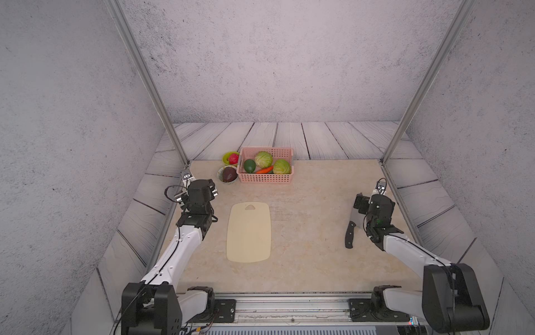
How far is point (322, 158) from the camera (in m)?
1.271
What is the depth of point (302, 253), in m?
0.884
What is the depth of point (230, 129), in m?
1.110
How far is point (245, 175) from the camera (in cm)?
108.1
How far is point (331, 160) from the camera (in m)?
1.253
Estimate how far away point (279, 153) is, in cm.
121.5
